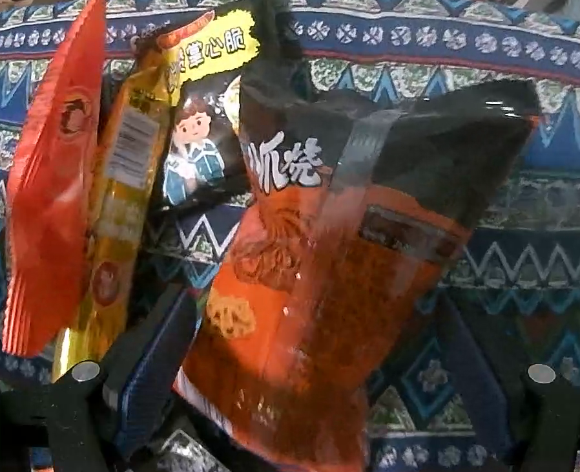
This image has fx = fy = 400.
What's the z-distance of the spot at column 204, row 153 from the camera? 0.164 m
What's the z-distance of the spot at column 577, row 164 from the camera? 0.165 m
What's the z-distance of the spot at column 403, row 86 from the camera? 0.177 m
What's the z-distance of the spot at column 81, row 261 from the camera? 0.145 m
